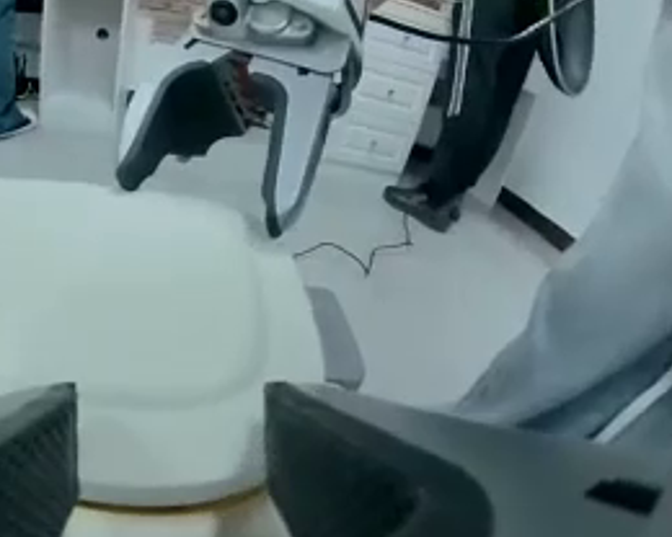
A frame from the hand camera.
nearer to lens (the surface at (350, 161) / the surface at (52, 122)): The surface at (52, 122).
depth at the surface at (306, 210): 1.29 meters.
est. distance the surface at (350, 161) to the surface at (306, 210): 0.53 meters.
line length the surface at (420, 370) to the surface at (52, 122): 1.56 meters.
